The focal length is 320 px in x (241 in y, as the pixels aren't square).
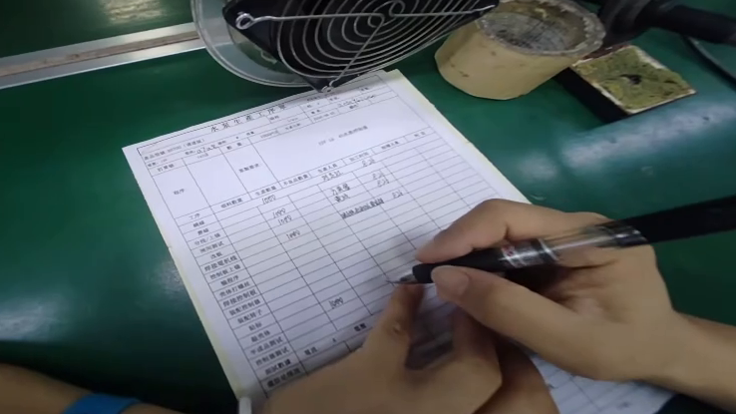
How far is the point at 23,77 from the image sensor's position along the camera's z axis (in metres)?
0.162

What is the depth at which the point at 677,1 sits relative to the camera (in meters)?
0.235

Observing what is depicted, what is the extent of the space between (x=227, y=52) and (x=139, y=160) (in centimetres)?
10.7

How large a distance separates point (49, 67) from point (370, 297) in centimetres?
31.2

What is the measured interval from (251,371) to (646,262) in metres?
0.182

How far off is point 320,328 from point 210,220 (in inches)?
3.95

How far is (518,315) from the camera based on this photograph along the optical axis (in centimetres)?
13.8

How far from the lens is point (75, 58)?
0.566 feet

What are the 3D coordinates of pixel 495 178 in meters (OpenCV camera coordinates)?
(0.079, -0.028, 0.241)

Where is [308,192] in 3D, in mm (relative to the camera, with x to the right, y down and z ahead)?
(-39, -12, 203)

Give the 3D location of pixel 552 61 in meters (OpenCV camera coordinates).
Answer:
(0.109, -0.121, 0.218)

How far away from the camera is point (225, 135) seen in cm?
19.5

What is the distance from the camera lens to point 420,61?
255mm

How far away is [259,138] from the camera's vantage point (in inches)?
7.92

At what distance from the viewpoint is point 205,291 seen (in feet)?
0.564

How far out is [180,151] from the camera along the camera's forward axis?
0.182 meters
